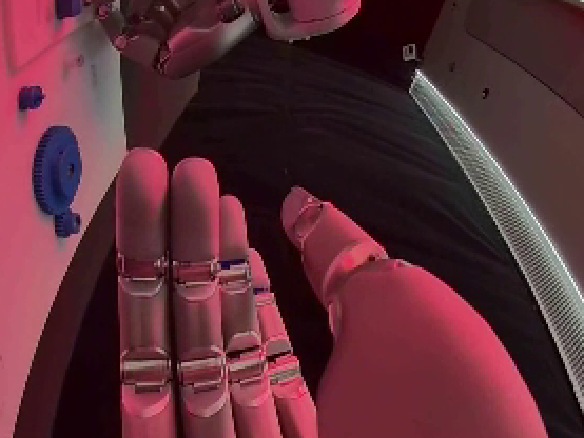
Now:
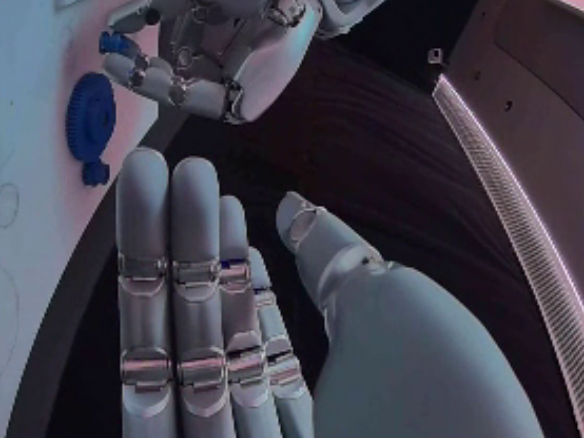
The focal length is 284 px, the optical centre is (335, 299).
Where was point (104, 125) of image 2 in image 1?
[70, 176]
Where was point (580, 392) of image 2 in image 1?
[579, 370]
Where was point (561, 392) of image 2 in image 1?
[560, 372]
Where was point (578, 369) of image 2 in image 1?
[575, 347]
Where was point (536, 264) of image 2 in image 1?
[524, 247]
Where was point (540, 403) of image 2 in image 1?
[539, 386]
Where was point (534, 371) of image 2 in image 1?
[530, 355]
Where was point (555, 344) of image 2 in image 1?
[549, 324]
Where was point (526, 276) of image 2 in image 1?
[515, 261]
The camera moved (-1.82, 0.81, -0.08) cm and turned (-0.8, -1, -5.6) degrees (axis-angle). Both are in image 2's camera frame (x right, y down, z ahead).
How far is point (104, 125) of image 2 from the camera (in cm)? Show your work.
Same point in image 1: (70, 176)
Lens distortion: too large to triangulate
Depth: about 16.4 cm
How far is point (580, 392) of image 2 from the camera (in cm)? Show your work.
Same point in image 1: (579, 370)
Lens distortion: too large to triangulate
Depth: about 74.0 cm
